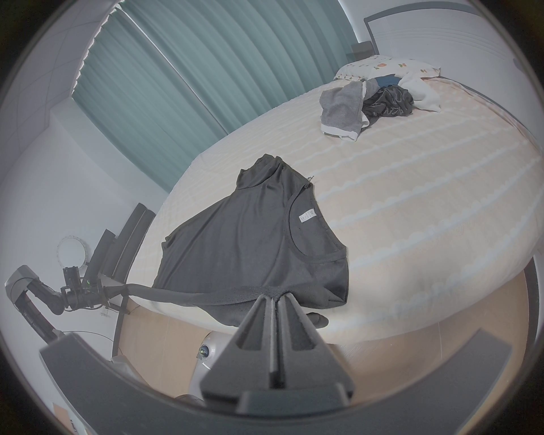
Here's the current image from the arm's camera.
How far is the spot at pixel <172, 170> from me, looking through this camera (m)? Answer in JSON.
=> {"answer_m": 1.961}
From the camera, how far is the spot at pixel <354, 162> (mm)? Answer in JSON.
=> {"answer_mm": 297}
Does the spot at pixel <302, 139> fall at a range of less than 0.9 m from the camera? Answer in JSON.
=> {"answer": true}
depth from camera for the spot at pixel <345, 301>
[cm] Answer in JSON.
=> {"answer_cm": 16.2}
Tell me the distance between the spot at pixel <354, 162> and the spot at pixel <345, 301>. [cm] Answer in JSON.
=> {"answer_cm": 28.5}
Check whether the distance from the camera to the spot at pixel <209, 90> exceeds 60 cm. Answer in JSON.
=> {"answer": true}
